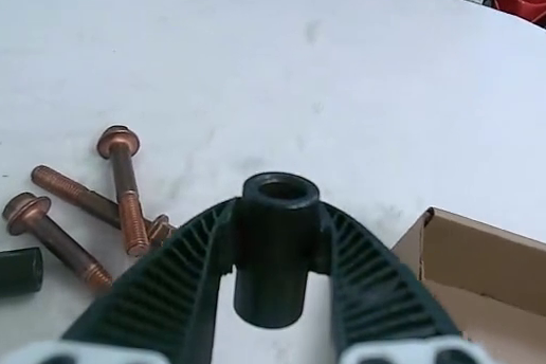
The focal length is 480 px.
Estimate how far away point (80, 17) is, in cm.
32.4
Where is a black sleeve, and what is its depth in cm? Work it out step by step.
Location: (279, 246)
Opposite edges: (282, 173), (282, 327)
Size in the image = 327 - 173 = 154 px
Real size ≈ 4.2 cm
Distance from the camera = focal length · real size / size in the image = 480 · 4.2 / 154 = 13.1 cm
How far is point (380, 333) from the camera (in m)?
0.085
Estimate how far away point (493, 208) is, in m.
0.310
